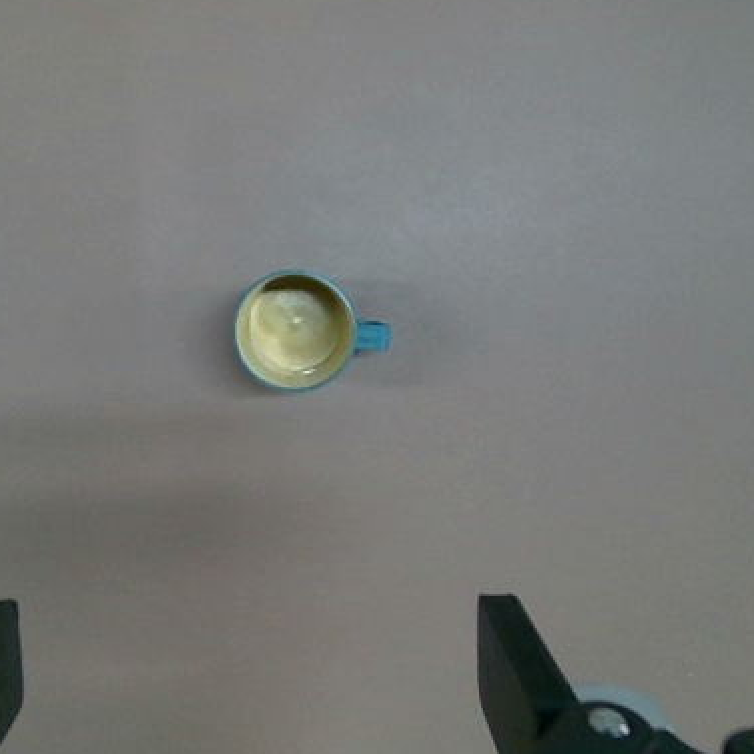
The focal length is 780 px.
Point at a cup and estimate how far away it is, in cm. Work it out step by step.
Location: (299, 333)
Edge pixels: (240, 360), (347, 300)
Apparent size = √((347 - 240)² + (360 - 300)²) = 123 px
Actual size ≈ 9.1 cm
Depth = focal length · actual size / apparent size = 780 · 9.1 / 123 = 57.7 cm
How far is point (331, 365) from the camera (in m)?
0.569
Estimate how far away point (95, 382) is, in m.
0.616
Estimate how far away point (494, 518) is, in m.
0.620
